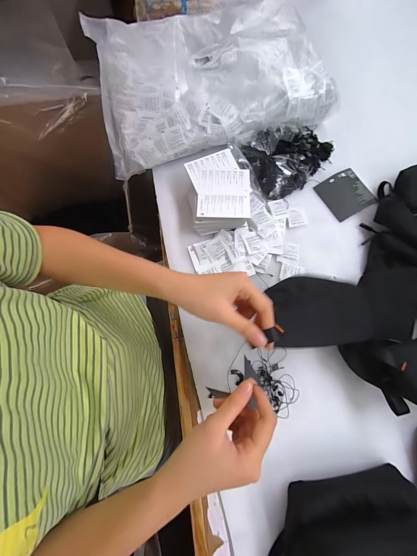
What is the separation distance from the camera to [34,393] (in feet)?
0.751

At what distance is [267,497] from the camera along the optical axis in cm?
35.4

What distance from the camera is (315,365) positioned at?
0.401 meters

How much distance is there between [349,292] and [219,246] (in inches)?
8.72

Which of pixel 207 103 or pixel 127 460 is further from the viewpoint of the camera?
pixel 207 103

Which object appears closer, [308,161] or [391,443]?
[391,443]

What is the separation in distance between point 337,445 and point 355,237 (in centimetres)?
35.8

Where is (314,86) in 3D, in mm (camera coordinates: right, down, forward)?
(208, -374, 479)

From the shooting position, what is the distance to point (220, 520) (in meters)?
0.347

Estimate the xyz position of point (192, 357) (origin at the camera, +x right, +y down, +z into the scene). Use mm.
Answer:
(-27, 130, 400)

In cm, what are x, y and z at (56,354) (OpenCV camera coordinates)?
(-16.5, 8.3, 26.5)

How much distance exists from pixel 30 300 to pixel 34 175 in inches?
36.70

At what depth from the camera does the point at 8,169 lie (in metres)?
0.895

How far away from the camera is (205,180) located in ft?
1.446

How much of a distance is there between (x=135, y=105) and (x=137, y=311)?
394 mm

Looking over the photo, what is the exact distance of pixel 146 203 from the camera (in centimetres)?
65.8

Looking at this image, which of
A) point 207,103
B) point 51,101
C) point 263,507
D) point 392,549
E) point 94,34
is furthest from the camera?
point 51,101

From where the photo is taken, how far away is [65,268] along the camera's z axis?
1.024 feet

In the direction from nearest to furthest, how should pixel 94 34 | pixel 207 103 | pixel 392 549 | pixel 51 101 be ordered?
1. pixel 392 549
2. pixel 207 103
3. pixel 94 34
4. pixel 51 101

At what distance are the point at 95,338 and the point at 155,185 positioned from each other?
320mm

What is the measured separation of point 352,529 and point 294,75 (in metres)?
0.726

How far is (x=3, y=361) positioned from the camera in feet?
0.685

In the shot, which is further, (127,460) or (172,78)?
(172,78)
